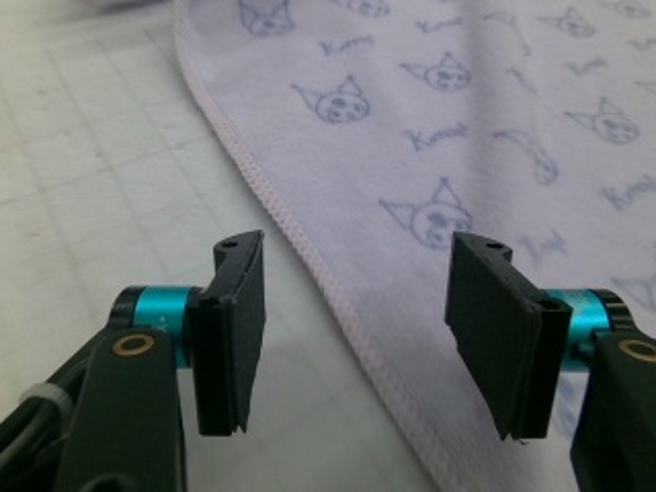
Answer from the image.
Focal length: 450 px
1. How much farther into the scene does the spot at (275, 50) lie than the stitched hem near (310, 255)? Measure in m. No need to be exact.
0.06 m
2. How much farther into the scene does the spot at (363, 117) lie than the spot at (236, 244)? Measure in m. No need to be exact.
0.08 m
3. How much farther into the scene does the spot at (646, 105) lie than the spot at (452, 206)? Measure in m. No need to be exact.
0.07 m
4. How much farther into the scene does the spot at (130, 121) lie than the spot at (357, 329)? Measure in m. No need to be exact.
0.03 m
5. What is the direct line distance between the stitched hem near (310, 255) and the spot at (275, 50)? Measure in m. No need to be exact.
0.10 m
